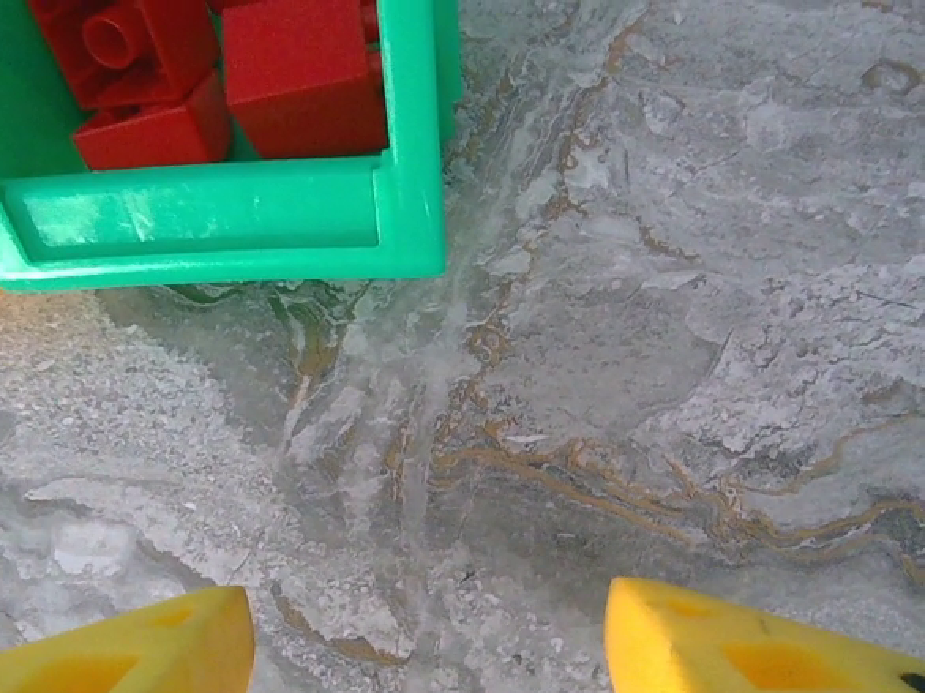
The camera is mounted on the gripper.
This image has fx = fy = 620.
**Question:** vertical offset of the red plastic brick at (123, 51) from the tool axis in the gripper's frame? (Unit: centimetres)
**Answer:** It's 8.2 cm up.

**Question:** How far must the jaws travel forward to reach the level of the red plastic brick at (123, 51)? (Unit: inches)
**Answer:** 5.1 in ahead.

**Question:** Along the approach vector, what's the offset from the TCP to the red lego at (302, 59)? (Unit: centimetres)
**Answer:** That'd be 11.1 cm.

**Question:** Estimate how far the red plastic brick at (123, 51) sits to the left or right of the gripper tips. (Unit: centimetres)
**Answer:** About 8.6 cm left, I think.

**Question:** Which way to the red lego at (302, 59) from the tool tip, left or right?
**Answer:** Left.

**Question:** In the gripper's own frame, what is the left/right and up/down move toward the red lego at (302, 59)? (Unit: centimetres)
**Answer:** Go 3.2 cm left and 7.9 cm up.

